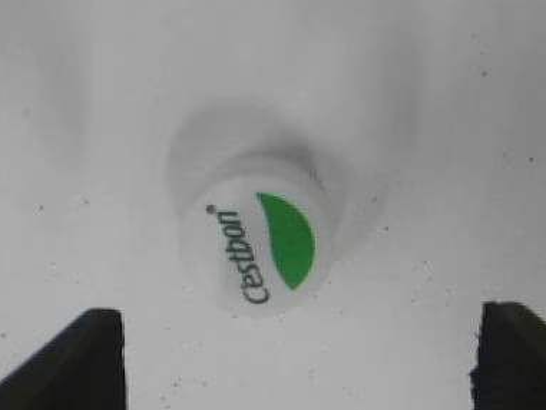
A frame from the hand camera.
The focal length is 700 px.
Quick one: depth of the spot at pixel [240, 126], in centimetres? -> 13.9
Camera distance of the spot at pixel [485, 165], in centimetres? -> 13.8
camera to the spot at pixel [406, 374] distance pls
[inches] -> 6.1
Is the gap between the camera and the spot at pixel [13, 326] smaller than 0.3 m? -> Yes
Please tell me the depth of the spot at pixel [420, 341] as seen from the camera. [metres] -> 0.152
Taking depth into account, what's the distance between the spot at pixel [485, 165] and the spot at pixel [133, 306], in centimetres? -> 8.0
